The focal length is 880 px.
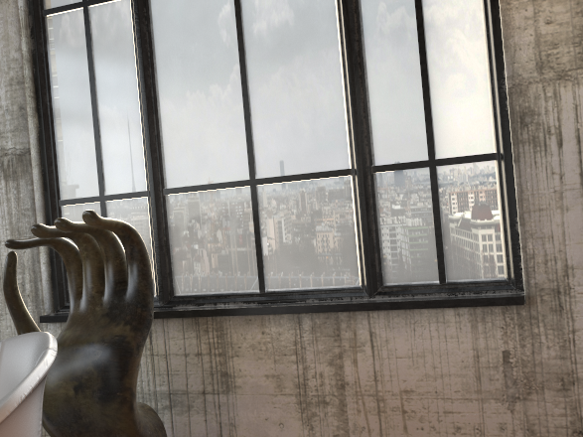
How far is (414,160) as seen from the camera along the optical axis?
3980 millimetres

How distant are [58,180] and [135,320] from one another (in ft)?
4.14

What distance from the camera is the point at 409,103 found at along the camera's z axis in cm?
398

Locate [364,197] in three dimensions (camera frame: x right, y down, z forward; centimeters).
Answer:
(33, -10, 404)

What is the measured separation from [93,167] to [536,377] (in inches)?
97.2

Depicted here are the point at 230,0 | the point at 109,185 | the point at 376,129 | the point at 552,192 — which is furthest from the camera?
the point at 109,185

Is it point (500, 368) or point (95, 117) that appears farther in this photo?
point (95, 117)

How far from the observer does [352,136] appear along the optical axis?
4.07 metres

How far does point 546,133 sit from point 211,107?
5.35ft

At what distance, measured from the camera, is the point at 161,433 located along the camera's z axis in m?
3.97

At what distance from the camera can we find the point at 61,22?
4709 mm

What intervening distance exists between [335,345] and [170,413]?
0.97m

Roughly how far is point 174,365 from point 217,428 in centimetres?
37

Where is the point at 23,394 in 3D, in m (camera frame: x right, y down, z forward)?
(-0.85, 0.56, 2.76)

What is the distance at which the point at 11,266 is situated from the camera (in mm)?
3978

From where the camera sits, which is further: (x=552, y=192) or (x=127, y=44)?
(x=127, y=44)

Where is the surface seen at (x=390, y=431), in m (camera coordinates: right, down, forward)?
(0.44, 0.95, 3.96)

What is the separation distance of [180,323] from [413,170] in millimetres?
1381

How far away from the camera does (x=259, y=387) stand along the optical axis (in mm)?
4205

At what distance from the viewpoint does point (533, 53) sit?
12.0 feet

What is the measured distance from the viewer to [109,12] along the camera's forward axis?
4.59 m

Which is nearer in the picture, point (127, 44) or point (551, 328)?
point (551, 328)

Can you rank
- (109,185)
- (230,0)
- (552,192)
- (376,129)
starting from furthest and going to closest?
(109,185) > (230,0) > (376,129) > (552,192)
